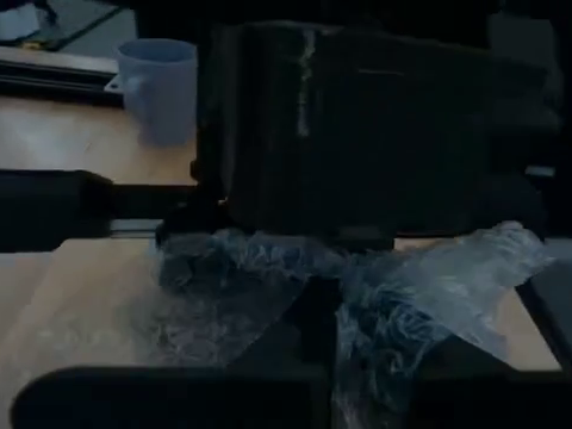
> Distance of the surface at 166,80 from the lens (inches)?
~15.9 in.
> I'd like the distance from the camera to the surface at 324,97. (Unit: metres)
~0.067 m.
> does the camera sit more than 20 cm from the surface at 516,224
No.
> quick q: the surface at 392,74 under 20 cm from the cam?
Yes.
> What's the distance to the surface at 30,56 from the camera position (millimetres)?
~628 mm.
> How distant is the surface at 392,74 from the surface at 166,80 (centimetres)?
~38.3 cm.
